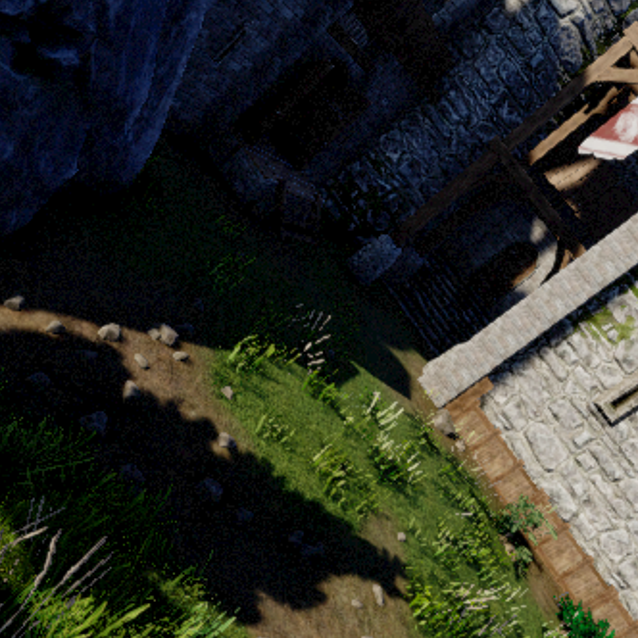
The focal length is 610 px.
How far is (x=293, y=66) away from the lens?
47.5 ft

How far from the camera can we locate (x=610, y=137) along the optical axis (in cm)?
1485

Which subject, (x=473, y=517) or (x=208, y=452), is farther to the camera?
(x=473, y=517)

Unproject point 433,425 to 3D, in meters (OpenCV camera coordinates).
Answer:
(2.88, 2.65, 14.78)

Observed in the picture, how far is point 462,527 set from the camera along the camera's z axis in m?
11.1

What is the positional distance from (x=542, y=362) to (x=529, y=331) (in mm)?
1000

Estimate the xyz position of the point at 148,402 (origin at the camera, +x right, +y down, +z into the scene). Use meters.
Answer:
(-1.96, 1.04, 7.86)

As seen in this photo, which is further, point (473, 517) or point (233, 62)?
point (233, 62)

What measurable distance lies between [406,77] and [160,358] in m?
12.4

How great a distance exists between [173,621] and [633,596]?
1322 centimetres

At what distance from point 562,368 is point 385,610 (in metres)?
8.81

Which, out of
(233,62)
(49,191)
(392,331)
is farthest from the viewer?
(392,331)

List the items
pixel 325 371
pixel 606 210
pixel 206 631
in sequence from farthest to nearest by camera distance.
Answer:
pixel 606 210 → pixel 325 371 → pixel 206 631

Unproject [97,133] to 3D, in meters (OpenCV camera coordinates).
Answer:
(-2.60, -2.23, 8.33)

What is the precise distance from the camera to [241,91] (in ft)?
46.8

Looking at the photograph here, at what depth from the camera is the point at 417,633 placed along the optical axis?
887cm

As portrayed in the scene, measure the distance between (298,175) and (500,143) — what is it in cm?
545

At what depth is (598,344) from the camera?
14609mm

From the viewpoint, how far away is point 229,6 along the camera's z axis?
12150mm

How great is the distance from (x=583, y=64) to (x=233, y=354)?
14.8m

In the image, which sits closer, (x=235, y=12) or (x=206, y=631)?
(x=206, y=631)

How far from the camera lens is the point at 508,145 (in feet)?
53.1

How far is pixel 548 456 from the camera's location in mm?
15122
